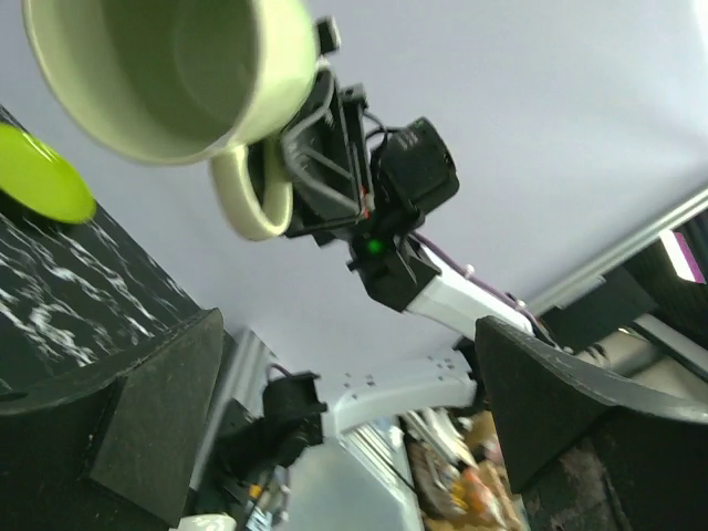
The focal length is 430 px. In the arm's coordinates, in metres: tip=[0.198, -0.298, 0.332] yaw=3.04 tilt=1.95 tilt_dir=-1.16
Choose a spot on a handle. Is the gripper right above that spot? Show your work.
Handle: at (259, 221)
Going straight down, the gripper lands: below the picture
Offset right in the picture ~ -0.048 m
Offset up in the picture ~ 0.034 m
Picture right, in the arm's axes = (cos(yaw), sin(yaw)) = (cos(3.04), sin(3.04)) = (-0.995, 0.101)
Picture up, in the arm's axes = (-sin(yaw), cos(yaw)) = (-0.101, -0.995)
Move = offset right * picture right + offset up * picture up = -0.048 * (-0.995, 0.101) + 0.034 * (-0.101, -0.995) = (0.044, -0.039) m
Target = tip + move = (0.198, -0.298) + (0.044, -0.039) = (0.242, -0.337) m
Distance to move = sqrt(0.044**2 + (-0.039)**2) = 0.059 m
Lined up (within 0.02 m)? 0.059 >= 0.02, so no
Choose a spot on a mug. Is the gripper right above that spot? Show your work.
Mug: at (173, 82)
Going straight down, the gripper lands: below the picture
Offset right in the picture ~ -0.126 m
Offset up in the picture ~ 0.081 m
Picture right, in the arm's axes = (cos(yaw), sin(yaw)) = (cos(3.04), sin(3.04)) = (-0.995, 0.101)
Picture up, in the arm's axes = (-sin(yaw), cos(yaw)) = (-0.101, -0.995)
Move = offset right * picture right + offset up * picture up = -0.126 * (-0.995, 0.101) + 0.081 * (-0.101, -0.995) = (0.117, -0.093) m
Target = tip + move = (0.198, -0.298) + (0.117, -0.093) = (0.315, -0.391) m
Distance to move = sqrt(0.117**2 + (-0.093)**2) = 0.149 m
Lined up (within 0.02 m)? 0.149 >= 0.02, so no
